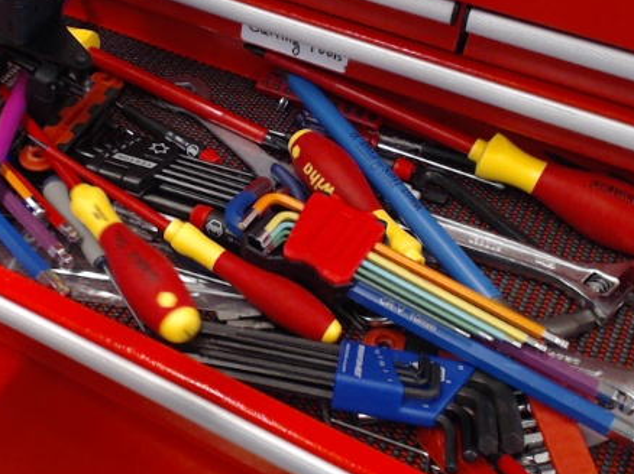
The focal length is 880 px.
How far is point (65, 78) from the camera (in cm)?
49.5
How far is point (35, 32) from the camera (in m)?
0.482
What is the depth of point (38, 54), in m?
0.479
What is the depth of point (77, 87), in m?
0.494
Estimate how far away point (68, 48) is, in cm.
48.3
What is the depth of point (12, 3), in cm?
45.1
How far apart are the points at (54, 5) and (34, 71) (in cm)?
4.1
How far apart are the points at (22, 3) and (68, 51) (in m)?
0.041
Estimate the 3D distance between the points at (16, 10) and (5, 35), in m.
0.027
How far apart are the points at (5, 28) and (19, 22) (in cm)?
1.4
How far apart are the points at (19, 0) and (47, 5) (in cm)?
3.6
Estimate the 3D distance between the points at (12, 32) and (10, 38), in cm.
0.6
